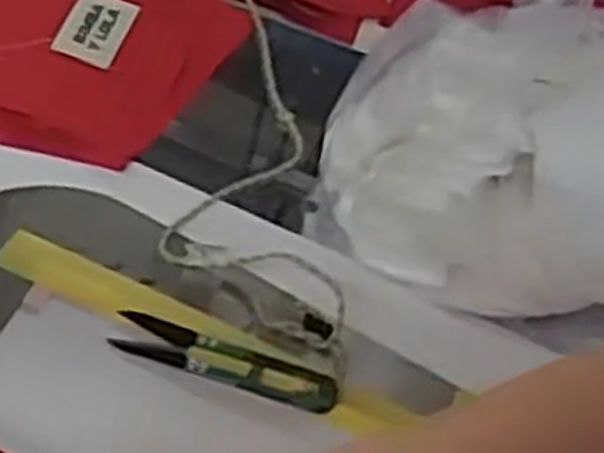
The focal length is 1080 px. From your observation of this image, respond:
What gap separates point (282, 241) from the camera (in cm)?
53.6

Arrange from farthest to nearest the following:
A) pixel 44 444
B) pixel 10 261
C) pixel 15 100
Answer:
pixel 15 100, pixel 10 261, pixel 44 444

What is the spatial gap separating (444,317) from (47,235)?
19.6cm

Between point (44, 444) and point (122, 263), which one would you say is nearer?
point (44, 444)

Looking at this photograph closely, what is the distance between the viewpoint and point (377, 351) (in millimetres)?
516

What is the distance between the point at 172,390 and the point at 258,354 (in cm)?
4.4

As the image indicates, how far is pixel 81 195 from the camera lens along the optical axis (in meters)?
0.543

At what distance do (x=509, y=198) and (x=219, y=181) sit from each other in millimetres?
144

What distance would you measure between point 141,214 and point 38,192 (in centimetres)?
5.4

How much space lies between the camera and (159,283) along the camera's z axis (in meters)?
0.521

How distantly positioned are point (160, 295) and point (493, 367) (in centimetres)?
15.9

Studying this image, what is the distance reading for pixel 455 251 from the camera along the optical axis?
0.529 m

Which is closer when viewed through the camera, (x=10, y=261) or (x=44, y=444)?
(x=44, y=444)

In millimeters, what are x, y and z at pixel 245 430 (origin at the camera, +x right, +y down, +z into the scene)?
(-26, 91, 482)

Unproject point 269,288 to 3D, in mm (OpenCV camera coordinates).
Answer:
(-17, 30, 523)

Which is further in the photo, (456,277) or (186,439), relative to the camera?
(456,277)

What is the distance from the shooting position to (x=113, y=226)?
53.4cm

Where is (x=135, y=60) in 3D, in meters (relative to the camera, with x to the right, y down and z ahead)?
(-0.094, -0.093, 0.601)

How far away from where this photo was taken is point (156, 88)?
0.596 m

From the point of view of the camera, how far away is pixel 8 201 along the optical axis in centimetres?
53.2

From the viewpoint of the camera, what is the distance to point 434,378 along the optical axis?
0.515m

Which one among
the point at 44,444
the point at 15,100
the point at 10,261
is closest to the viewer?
the point at 44,444

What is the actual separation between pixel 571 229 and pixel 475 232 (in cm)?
5.6
